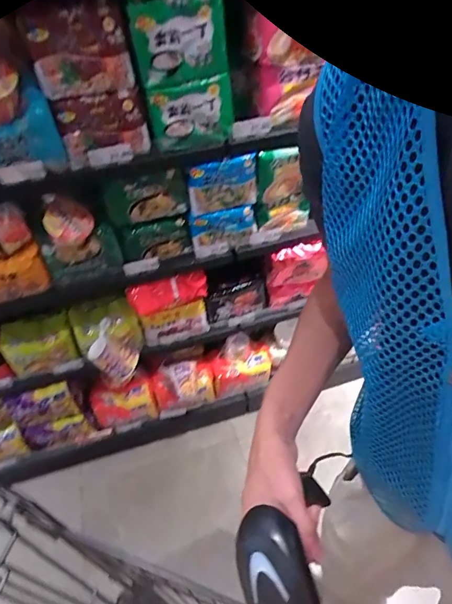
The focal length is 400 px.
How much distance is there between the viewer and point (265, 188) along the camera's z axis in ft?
3.306

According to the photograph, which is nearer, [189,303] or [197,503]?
[189,303]

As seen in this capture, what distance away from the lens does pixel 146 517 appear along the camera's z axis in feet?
4.379

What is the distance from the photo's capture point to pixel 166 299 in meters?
1.109

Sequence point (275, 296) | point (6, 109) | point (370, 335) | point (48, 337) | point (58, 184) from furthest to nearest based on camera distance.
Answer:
point (275, 296)
point (48, 337)
point (58, 184)
point (6, 109)
point (370, 335)

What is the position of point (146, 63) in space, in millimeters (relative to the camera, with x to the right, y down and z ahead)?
(-152, -455, 785)

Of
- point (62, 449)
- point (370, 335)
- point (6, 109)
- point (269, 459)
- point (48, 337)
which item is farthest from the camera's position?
point (62, 449)

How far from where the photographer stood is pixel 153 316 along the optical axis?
1166mm

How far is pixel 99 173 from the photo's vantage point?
85.0 centimetres

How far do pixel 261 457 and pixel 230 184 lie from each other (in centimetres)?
70.6

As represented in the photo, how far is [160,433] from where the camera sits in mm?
1494

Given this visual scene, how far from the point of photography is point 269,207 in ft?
3.457

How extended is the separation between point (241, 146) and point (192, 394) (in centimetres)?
78.9

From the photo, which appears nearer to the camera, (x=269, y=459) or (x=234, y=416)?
(x=269, y=459)

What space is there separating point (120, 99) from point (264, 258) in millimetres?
557

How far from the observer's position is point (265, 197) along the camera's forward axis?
1.027 metres

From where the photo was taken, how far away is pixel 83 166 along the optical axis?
826 millimetres

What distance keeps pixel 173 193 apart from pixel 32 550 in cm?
74.6

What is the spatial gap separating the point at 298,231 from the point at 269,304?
0.866 feet

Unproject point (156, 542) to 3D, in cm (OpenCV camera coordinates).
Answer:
(-22.5, 78.1, 126.5)

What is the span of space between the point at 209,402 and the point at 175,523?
0.418 m

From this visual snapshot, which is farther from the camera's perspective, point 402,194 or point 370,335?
point 370,335

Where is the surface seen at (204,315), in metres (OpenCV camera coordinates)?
(-0.066, 0.043, 1.244)
